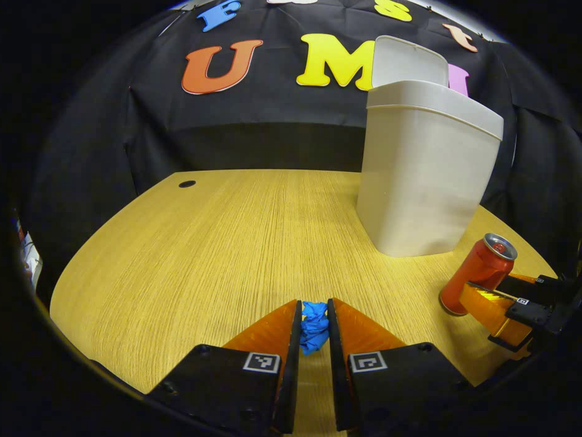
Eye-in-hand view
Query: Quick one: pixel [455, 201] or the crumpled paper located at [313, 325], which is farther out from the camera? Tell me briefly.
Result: The farther one is pixel [455, 201].
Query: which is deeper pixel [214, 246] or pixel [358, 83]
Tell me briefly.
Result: Pixel [358, 83], I'd say.
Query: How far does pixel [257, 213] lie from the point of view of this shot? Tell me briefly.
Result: That's 13.0 inches.
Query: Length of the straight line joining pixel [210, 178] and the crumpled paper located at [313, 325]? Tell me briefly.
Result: The distance is about 19.2 inches.
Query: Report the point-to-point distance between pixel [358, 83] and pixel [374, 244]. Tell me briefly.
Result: Roughly 23.2 inches.
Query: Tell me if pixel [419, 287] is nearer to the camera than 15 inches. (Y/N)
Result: Y
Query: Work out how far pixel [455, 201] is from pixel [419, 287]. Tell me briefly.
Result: Just about 5.1 inches.
